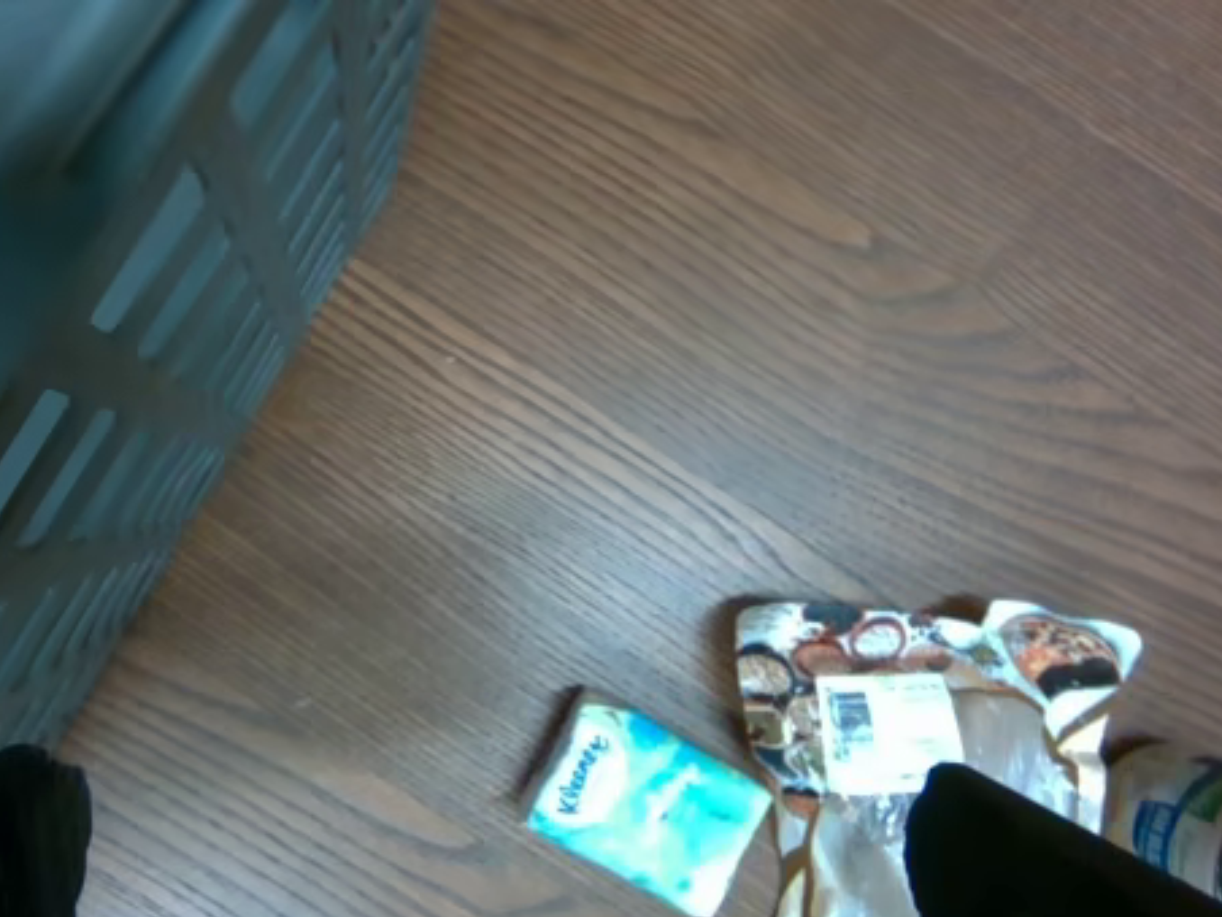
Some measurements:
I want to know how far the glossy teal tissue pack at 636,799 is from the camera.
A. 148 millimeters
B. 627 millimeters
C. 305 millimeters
C.
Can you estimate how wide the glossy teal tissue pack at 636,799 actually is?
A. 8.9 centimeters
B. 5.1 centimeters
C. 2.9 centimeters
B.
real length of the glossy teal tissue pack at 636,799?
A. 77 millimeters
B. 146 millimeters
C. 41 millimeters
A.
